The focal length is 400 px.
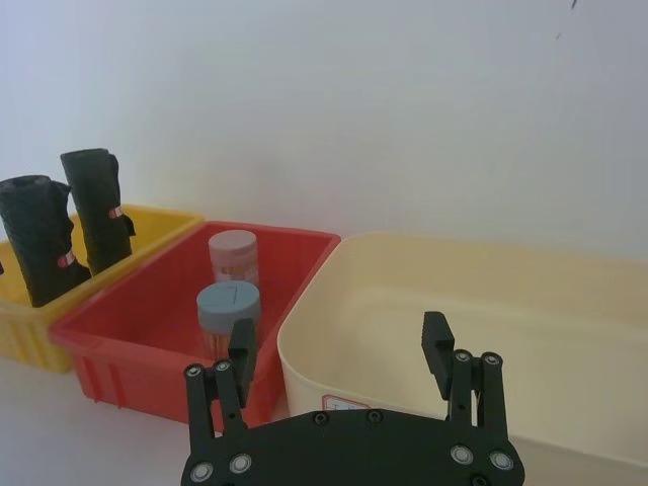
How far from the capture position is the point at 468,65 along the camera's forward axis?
1.324ft

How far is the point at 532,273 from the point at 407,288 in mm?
134

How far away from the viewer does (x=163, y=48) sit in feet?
1.662

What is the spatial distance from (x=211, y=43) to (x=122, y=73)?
151 millimetres

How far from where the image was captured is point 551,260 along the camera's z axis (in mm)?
420

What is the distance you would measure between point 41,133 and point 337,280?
0.561m

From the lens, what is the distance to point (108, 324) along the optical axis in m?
0.348

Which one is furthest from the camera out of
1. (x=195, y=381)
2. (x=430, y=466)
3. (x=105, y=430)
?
(x=105, y=430)

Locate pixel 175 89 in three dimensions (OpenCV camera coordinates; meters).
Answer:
(-0.201, -0.206, 0.528)

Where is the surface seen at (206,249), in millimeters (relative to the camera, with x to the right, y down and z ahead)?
(-148, 8, 491)

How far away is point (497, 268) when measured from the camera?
43.5 cm

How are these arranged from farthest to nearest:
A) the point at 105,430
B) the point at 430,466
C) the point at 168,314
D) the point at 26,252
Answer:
1. the point at 168,314
2. the point at 26,252
3. the point at 105,430
4. the point at 430,466

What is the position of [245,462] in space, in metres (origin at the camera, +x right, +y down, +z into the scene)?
(-0.021, 0.056, 0.102)

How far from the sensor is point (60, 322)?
12.07 inches

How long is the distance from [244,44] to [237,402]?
44.7 centimetres

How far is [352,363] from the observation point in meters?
0.372

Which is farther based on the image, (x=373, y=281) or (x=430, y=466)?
(x=373, y=281)

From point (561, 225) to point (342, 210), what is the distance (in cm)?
25.7

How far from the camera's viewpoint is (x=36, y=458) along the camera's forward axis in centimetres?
28.5

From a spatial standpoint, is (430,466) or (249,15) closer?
(430,466)

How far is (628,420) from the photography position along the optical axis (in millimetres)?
316

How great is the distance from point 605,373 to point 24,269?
543 mm

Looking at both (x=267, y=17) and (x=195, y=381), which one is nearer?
(x=195, y=381)
